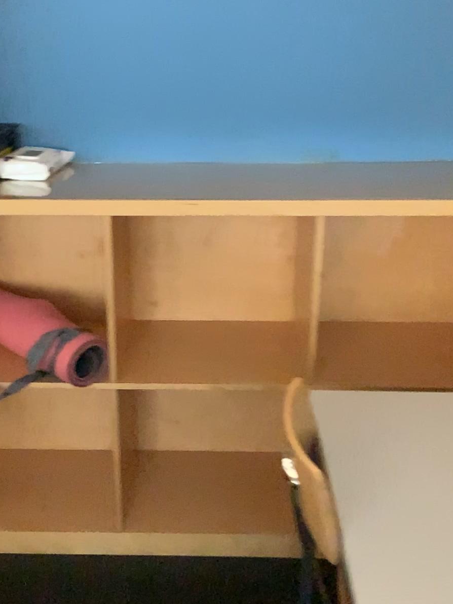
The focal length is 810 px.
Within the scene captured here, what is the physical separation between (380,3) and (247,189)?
0.64 meters

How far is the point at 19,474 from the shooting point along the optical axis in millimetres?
2585

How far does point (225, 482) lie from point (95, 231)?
90cm

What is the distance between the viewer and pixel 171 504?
98.6 inches

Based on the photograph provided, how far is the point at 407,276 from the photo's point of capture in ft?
8.36

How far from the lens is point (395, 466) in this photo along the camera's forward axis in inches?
60.0

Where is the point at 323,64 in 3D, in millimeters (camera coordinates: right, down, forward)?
(275, -674, 2304)

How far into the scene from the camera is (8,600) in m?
2.19

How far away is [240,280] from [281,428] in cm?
53

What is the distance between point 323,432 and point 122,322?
921 millimetres

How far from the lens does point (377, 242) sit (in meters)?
2.51

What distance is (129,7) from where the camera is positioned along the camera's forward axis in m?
2.24

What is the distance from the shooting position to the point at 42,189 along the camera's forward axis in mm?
2101

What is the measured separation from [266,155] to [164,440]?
1.02 metres

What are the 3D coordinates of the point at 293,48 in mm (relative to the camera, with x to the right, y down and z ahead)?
(188, -714, 2287)

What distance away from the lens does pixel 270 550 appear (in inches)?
92.6

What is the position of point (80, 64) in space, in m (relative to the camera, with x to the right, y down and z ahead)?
(-0.42, -0.68, 2.29)
